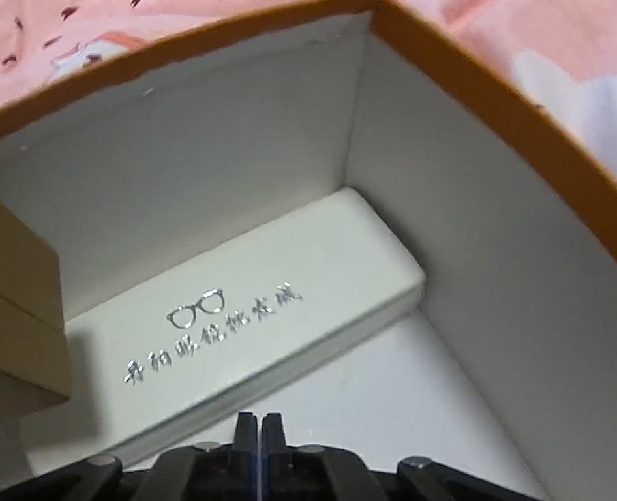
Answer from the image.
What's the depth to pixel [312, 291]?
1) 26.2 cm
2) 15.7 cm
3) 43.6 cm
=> 2) 15.7 cm
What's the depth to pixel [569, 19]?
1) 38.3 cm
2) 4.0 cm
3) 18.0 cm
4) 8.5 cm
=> 3) 18.0 cm
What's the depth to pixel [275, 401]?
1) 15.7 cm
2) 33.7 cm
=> 1) 15.7 cm
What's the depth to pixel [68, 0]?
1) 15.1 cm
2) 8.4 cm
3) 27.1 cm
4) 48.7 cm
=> 3) 27.1 cm
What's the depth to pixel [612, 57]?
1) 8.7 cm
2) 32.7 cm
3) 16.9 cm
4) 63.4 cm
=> 3) 16.9 cm
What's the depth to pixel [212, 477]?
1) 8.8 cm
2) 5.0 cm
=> 1) 8.8 cm
